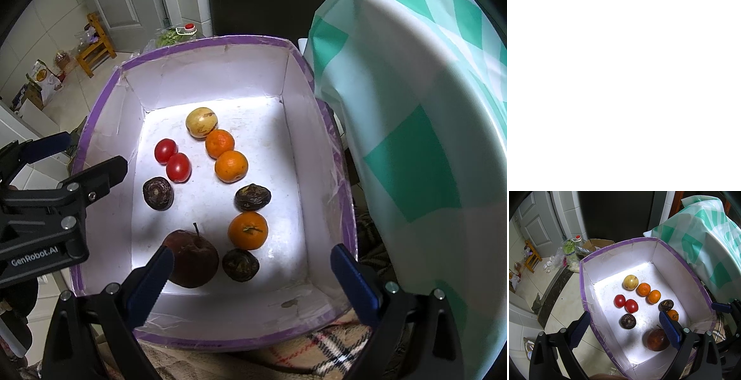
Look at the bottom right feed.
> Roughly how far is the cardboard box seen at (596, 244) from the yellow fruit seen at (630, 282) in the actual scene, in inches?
27.5
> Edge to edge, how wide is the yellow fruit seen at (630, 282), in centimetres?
4.2
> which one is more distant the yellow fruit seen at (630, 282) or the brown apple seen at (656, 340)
yellow fruit
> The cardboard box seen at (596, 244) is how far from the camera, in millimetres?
738
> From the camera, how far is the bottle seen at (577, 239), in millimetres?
617
